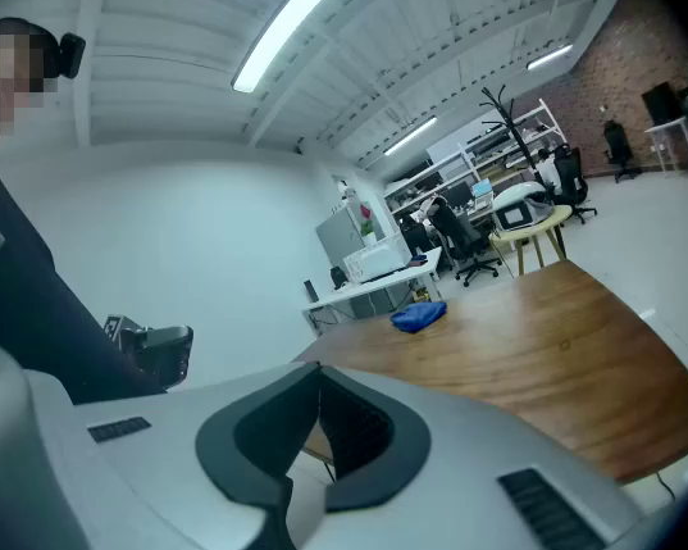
Which has the larger depth value, the spot at 338,191 or the spot at 183,362?

spot at 338,191

Work out how far the spot at 309,236 is from the camera's viewpoint. I need it in m. Number only.

2.14

Tell me which of the spot at 381,307 and the spot at 282,148 sits nearer to the lens.

spot at 381,307

